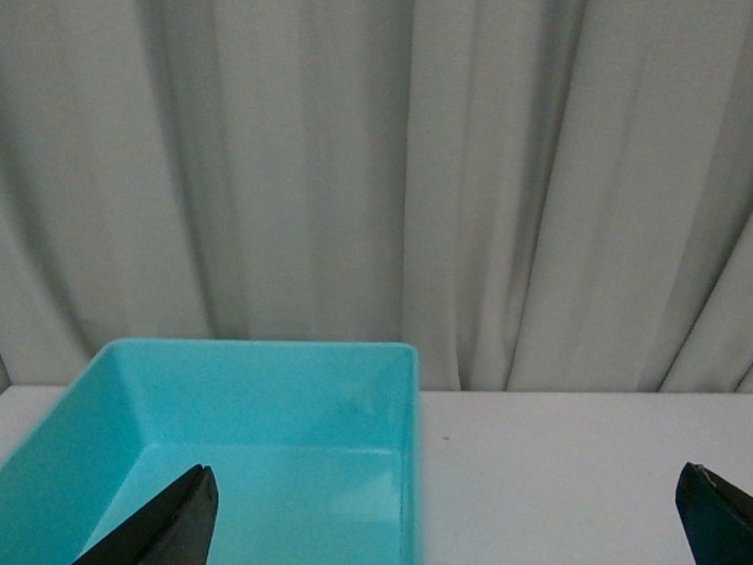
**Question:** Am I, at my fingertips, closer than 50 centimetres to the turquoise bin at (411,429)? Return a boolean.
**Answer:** true

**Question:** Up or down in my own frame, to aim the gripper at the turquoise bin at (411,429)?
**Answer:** down

